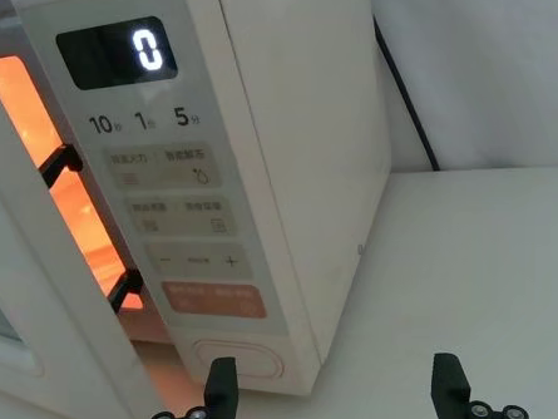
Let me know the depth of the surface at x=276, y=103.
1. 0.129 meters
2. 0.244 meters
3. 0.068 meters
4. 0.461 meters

2

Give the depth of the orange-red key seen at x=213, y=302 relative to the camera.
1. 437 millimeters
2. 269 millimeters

2

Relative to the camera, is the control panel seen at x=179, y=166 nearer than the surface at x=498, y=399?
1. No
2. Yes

2

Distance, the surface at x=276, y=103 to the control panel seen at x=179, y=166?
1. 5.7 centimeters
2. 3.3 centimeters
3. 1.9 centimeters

1

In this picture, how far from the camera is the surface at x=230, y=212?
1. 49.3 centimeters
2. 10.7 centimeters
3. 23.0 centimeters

3

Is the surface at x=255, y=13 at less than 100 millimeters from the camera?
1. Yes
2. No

2

